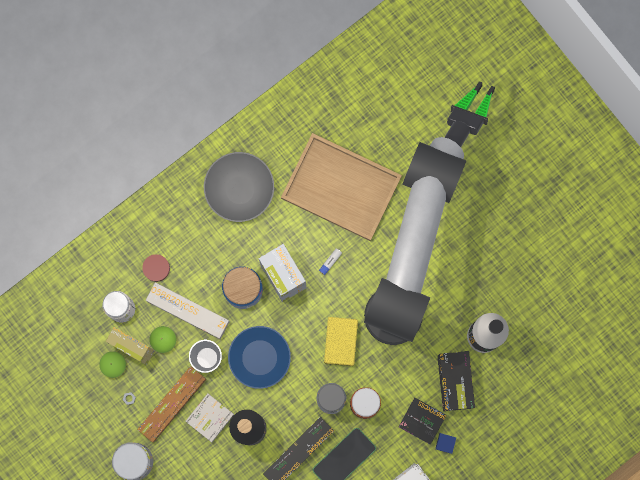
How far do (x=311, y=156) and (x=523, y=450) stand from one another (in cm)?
82.6

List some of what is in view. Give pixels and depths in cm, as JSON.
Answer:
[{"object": "box", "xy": [130, 346], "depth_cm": 402.1}]

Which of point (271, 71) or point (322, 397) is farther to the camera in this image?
point (271, 71)

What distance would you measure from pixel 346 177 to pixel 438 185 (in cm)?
36.2

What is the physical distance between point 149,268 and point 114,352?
8.17 inches

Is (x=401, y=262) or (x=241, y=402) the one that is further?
(x=241, y=402)

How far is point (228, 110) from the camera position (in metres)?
4.957

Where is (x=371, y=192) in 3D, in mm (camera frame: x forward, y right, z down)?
(4214, 118, -109)

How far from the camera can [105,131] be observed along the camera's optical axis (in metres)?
4.950

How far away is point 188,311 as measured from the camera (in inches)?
163.16

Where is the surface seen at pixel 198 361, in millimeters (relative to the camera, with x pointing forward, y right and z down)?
(4166, -276, 276)

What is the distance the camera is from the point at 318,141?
4.228 m

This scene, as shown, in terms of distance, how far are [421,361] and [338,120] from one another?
0.587 meters

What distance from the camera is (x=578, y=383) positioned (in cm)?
416.4

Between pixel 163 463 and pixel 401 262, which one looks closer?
pixel 401 262

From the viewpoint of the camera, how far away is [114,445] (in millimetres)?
4147

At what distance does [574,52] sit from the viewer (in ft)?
13.692

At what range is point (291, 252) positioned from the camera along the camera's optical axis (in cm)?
420.0
